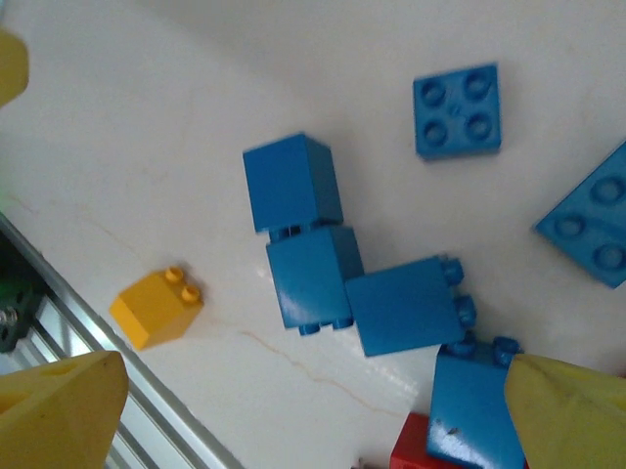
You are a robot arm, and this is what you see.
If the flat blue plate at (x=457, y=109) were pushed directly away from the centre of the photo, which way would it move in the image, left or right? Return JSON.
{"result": "right"}

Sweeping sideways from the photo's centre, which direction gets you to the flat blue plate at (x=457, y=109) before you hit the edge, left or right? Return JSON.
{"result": "right"}

